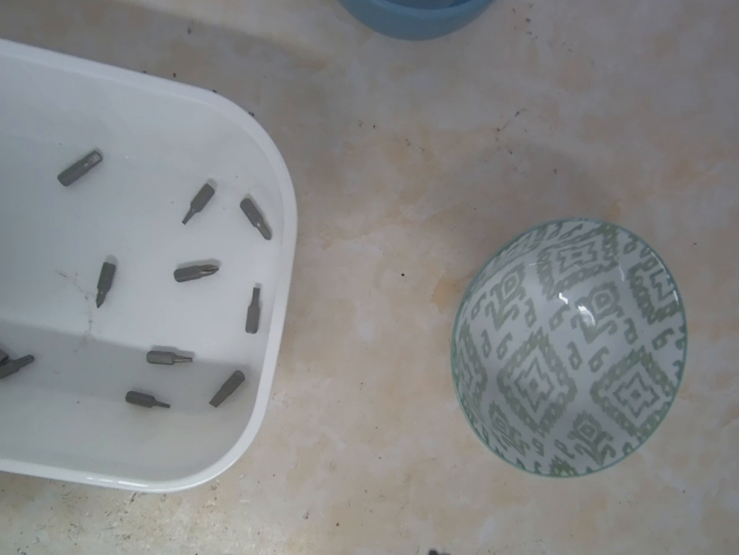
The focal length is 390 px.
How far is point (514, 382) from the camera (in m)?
0.240
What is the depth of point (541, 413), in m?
0.234
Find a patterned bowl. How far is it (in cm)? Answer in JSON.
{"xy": [571, 318], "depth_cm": 23.5}
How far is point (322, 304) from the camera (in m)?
0.239
